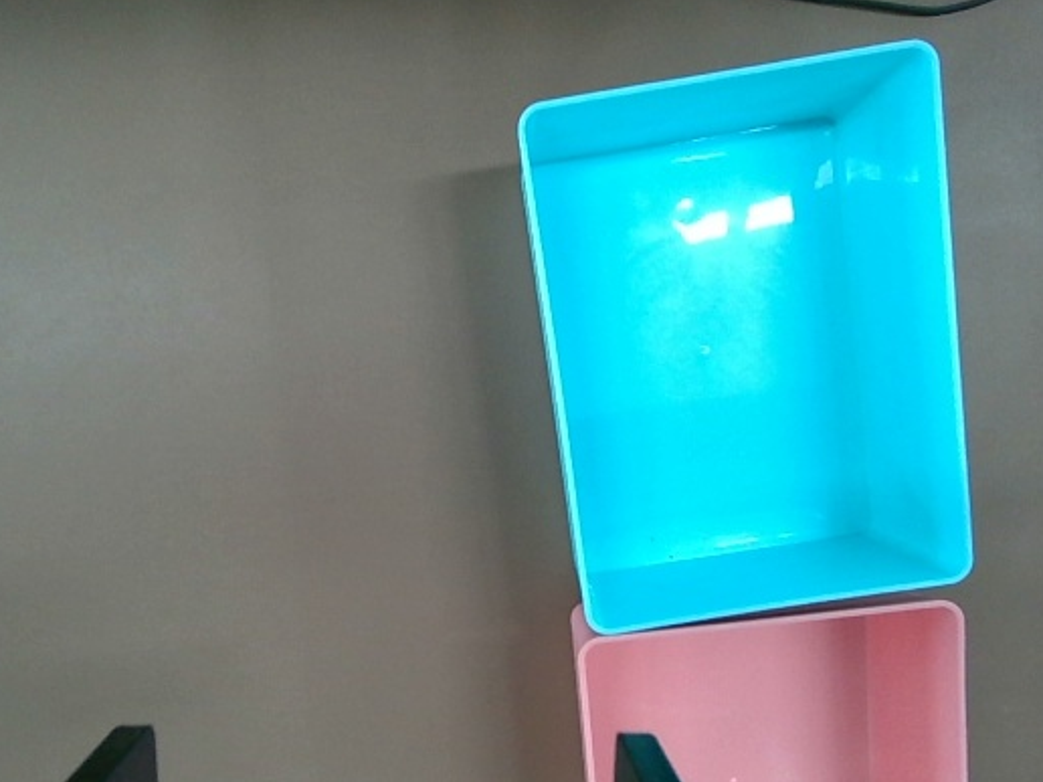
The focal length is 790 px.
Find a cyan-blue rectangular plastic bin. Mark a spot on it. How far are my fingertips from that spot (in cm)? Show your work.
Where the fingertips would meet: at (392, 750), depth ≈ 16.4 cm
Cyan-blue rectangular plastic bin: at (742, 229), depth ≈ 55.5 cm
Ahead = object depth - fingertip depth = 55.5 - 16.4 = 39.1 cm
Right of the fingertips ≈ 22.4 cm
Down from the fingertips ≈ -22.8 cm
Straight-line distance = sqrt(ahead^2 + right^2 + down^2) = sqrt(39.1^2 + 22.4^2 + (-22.8)^2) = 50.5 cm
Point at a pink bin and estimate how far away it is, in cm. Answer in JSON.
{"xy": [809, 730], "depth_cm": 59.3}
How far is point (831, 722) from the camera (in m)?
0.592
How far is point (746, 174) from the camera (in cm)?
55.0
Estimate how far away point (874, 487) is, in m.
0.562
